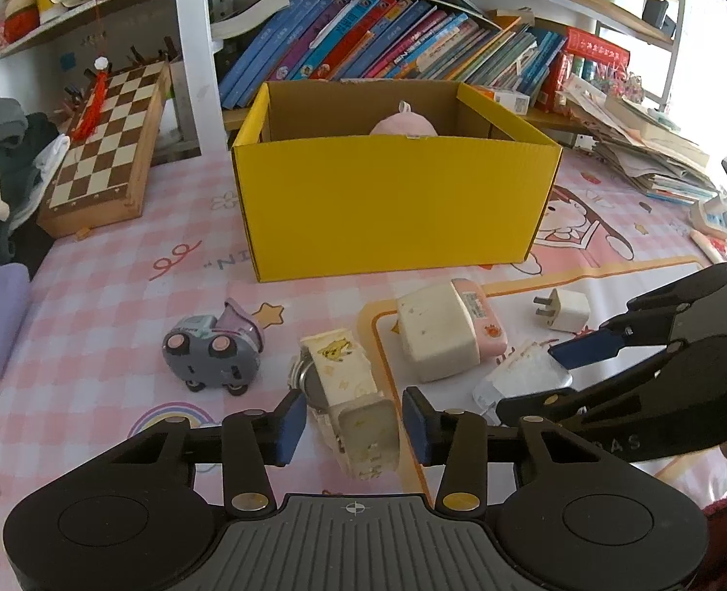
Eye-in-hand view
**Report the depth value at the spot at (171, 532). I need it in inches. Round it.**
Estimated at 2 in.

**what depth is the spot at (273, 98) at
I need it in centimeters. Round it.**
Around 36 cm.

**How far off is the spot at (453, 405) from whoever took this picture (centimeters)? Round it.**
Depth: 21 cm.

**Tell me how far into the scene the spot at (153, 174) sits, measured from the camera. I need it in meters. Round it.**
I'd estimate 0.44 m.

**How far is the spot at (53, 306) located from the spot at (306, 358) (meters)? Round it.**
It's about 0.30 m.

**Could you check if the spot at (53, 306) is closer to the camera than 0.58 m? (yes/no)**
yes

